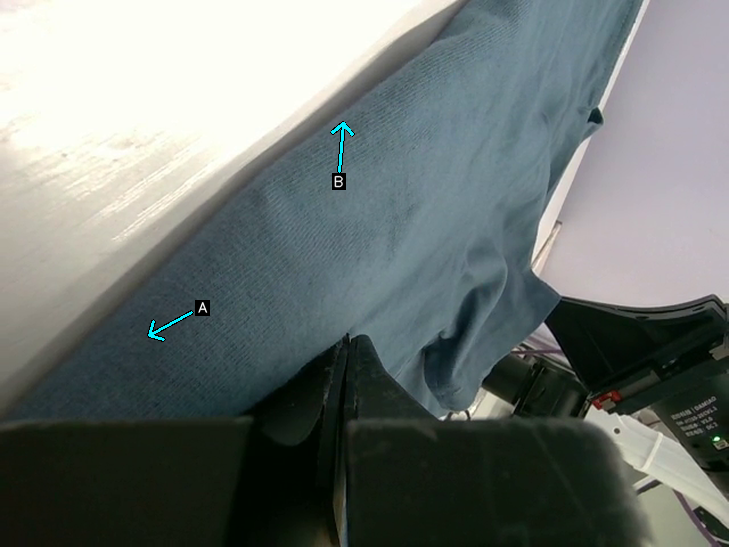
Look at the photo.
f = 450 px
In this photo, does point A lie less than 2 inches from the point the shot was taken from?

no

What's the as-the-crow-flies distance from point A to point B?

about 2.2 inches

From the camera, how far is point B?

about 3.7 inches

